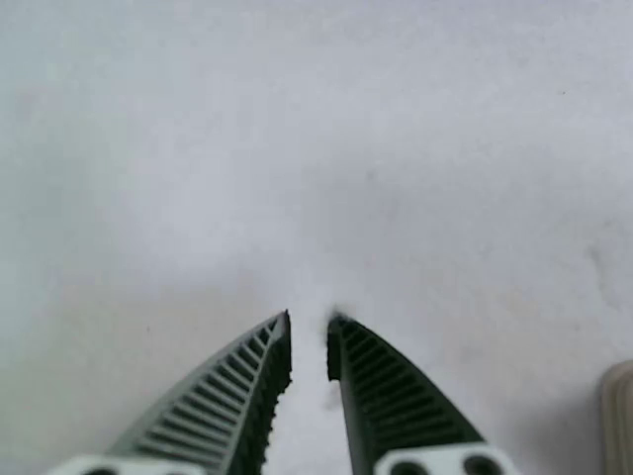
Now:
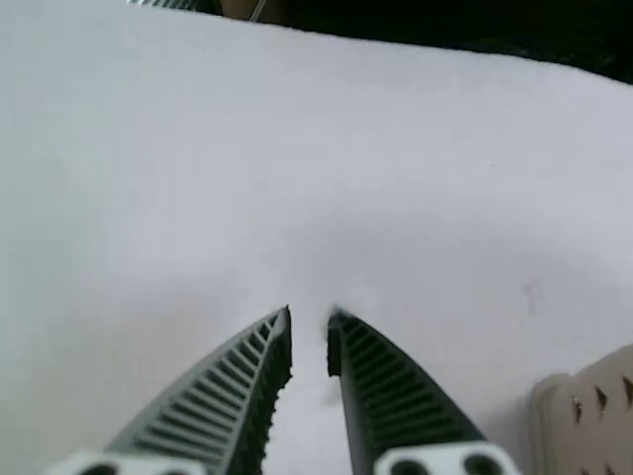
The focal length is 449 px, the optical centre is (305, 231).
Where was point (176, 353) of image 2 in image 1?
[178, 321]
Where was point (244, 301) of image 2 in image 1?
[262, 259]
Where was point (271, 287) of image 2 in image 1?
[295, 242]
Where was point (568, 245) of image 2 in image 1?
out of view
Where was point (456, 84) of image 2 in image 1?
out of view
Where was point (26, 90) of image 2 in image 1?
out of view
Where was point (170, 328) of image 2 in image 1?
[170, 289]
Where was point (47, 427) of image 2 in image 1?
[23, 405]
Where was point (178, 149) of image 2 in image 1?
[179, 60]
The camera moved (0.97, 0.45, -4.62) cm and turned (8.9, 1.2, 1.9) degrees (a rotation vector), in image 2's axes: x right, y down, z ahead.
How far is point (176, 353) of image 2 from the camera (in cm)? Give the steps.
Match in image 1: (178, 321)
Lens distortion: small
With the camera's turn undone = (178, 321) rotated by (-8.9, -1.2, -1.9) degrees = (166, 402)
Shift in y = 402 - 353 = 49 px
Pixels from centre = 402 - 231 = 171 px
Depth = (focal length * move down - pixels from centre * move ahead) / shift = (449 * 0.45 - 171 * (-4.62)) / 49 = (202.05 - (-790.02)) / 49 = 992.07 / 49 = 20.2 cm
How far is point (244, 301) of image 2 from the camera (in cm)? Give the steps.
Match in image 1: (262, 259)
Lens distortion: small
With the camera's turn undone = (262, 259) rotated by (-8.9, -1.2, -1.9) degrees = (254, 332)
Shift in y = 332 - 301 = 31 px
Pixels from centre = 332 - 231 = 101 px
Depth = (focal length * move down - pixels from centre * move ahead) / shift = (449 * 0.45 - 101 * (-4.62)) / 31 = (202.05 - (-466.62)) / 31 = 668.67 / 31 = 21.6 cm
